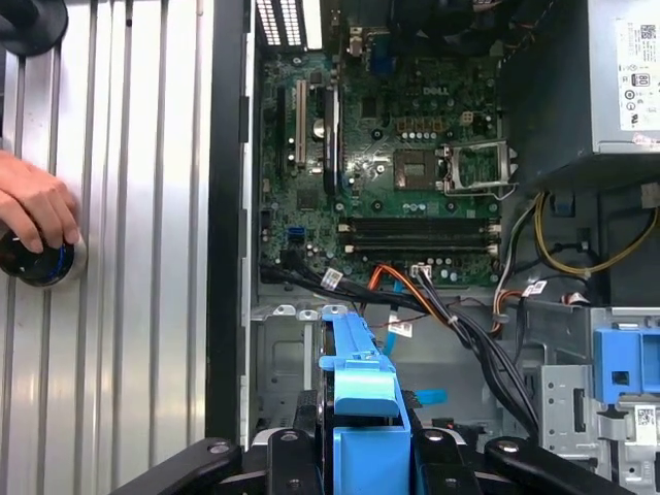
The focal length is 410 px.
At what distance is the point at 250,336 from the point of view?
10.52 inches

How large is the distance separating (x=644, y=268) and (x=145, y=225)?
481 millimetres

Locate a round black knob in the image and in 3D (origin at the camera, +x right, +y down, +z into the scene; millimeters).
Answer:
(36, 263), at (-279, 11, 388)

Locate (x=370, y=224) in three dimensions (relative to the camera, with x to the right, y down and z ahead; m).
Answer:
(0.043, -0.028, 0.411)

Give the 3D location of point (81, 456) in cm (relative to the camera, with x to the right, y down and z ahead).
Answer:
(-26.0, 21.6, 42.9)

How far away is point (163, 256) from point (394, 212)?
24.9cm

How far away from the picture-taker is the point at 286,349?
426 mm

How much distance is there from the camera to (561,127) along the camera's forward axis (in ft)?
1.04

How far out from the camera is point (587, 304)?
1.140 ft

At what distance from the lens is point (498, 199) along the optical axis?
0.40 metres

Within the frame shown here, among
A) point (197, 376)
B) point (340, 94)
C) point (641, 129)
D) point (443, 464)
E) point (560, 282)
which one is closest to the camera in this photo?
point (443, 464)

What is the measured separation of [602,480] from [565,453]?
212mm

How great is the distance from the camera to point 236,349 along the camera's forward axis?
0.26 m

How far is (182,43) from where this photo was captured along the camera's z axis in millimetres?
453

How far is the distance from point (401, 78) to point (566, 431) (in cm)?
34.7

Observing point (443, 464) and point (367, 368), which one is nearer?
point (443, 464)

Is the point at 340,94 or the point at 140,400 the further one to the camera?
the point at 140,400

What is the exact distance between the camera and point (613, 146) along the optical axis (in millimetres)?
276
